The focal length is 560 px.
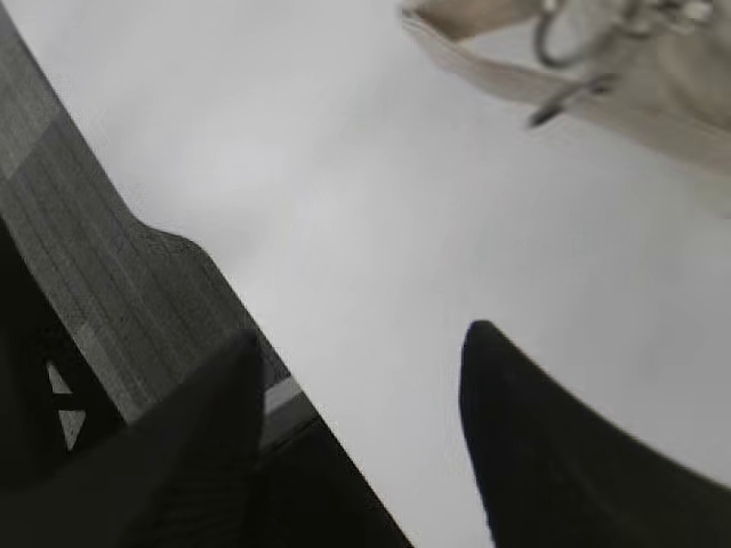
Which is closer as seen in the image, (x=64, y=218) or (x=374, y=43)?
(x=374, y=43)

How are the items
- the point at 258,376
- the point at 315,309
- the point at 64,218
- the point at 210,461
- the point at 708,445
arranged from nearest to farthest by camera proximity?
the point at 210,461 → the point at 258,376 → the point at 708,445 → the point at 315,309 → the point at 64,218

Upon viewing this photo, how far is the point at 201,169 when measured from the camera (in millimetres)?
292

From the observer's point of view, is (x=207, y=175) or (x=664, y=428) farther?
(x=207, y=175)

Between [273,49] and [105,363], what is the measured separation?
3.869ft

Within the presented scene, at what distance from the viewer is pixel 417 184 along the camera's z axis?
9.38 inches

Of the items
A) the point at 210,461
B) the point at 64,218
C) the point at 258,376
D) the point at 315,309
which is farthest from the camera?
the point at 64,218

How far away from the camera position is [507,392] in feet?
0.294

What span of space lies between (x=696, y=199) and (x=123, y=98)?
11.50 inches

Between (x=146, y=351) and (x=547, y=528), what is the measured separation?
126.8 cm

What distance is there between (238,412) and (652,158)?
6.75 inches

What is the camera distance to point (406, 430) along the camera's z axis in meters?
0.226

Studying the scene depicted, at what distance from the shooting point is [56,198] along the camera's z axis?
1.394 m

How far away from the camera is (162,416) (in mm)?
84

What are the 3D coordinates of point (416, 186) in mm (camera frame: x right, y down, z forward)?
(21, -28, 238)

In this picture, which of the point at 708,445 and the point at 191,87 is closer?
the point at 708,445

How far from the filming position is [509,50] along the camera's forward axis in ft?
0.743

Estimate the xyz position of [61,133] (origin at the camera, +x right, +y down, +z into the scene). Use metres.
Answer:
(-0.768, -0.301, 1.414)

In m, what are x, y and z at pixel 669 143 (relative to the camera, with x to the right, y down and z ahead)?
(0.105, -0.038, 0.196)

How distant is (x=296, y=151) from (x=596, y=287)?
147 mm

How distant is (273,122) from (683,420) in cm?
21.2

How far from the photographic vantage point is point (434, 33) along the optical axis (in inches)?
9.24

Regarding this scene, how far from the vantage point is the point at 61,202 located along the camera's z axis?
4.541 ft
